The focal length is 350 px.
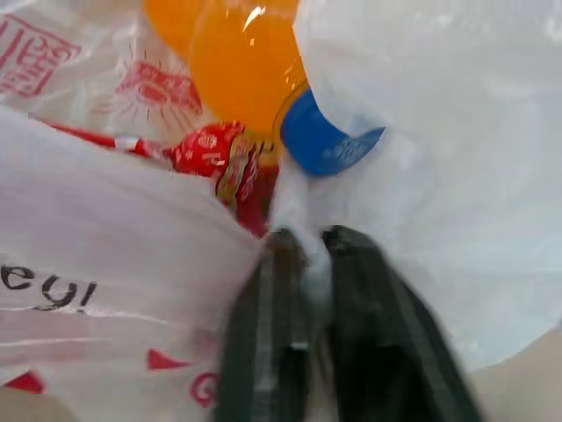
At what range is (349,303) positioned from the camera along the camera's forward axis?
65 mm

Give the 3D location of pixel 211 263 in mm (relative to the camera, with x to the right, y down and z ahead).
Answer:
(-16, 13, 85)

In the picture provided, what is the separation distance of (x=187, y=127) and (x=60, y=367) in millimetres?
83

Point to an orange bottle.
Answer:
(238, 66)

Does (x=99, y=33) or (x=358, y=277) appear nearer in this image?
(x=358, y=277)

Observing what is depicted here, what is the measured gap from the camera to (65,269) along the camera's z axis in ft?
0.252

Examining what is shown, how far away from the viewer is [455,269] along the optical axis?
0.331ft

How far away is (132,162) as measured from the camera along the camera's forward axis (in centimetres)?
8.0

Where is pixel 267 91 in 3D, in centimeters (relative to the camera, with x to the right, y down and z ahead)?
(-0.2, -3.3, 9.6)

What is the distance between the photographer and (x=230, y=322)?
0.217ft

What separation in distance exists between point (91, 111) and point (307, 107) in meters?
0.083

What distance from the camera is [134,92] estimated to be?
0.128 meters

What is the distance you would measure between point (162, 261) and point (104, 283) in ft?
0.046

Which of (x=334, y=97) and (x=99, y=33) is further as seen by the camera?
(x=99, y=33)

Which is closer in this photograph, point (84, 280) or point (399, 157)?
point (84, 280)

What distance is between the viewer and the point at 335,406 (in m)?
0.068

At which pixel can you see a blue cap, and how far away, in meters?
(325, 135), 0.096 meters

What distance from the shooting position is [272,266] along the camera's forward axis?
7.4 cm

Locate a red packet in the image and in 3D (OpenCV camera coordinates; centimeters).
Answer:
[224,154], at (-1.5, -1.6, 10.1)

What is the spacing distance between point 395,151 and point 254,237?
0.055 metres
